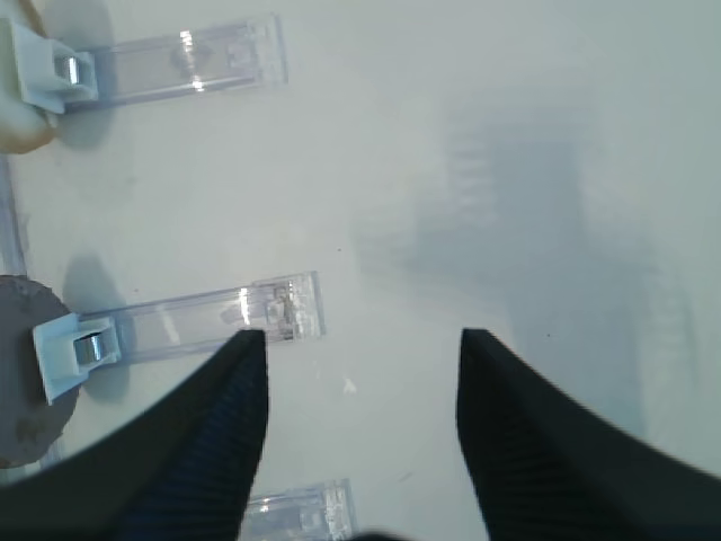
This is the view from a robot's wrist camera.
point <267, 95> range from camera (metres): 0.314
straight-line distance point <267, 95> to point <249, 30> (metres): 0.037
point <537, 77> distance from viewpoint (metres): 0.310
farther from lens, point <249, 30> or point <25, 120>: point <249, 30>
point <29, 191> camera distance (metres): 0.322
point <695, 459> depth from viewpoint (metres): 0.324
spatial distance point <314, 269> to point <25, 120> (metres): 0.163
